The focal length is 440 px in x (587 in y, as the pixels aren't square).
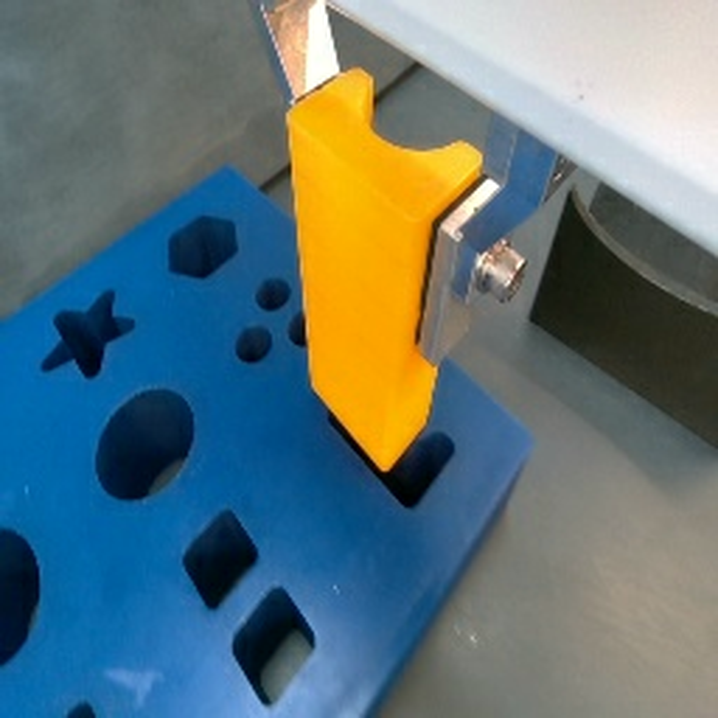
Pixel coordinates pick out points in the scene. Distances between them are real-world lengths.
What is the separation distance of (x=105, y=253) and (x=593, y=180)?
1.171 feet

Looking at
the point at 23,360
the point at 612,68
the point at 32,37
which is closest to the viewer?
the point at 612,68

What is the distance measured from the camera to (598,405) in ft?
0.834

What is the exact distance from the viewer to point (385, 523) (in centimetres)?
17.4

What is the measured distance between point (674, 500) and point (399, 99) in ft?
1.090

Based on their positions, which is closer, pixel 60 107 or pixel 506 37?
pixel 506 37

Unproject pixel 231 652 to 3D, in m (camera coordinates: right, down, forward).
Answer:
(-0.042, 0.077, 0.153)

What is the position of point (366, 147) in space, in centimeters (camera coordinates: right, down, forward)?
(0.4, -4.5, 12.2)

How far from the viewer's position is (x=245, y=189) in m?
0.277

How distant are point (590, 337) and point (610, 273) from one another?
0.125 ft

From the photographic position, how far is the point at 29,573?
0.200 metres

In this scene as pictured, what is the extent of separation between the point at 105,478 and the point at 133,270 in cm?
9.4

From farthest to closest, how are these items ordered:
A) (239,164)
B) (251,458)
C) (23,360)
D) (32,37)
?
(239,164) > (32,37) > (23,360) > (251,458)

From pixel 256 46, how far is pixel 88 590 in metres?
0.310

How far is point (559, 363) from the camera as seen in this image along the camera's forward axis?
0.882 ft

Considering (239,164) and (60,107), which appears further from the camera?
(239,164)

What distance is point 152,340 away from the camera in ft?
0.726

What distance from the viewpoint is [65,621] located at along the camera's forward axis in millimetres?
160

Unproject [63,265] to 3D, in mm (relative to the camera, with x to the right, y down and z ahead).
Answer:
(-182, -46, 275)

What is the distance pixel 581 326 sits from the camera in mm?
260

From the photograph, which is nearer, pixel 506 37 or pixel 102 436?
pixel 506 37

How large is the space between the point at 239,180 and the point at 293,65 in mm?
168

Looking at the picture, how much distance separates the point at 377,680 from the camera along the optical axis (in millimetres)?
148
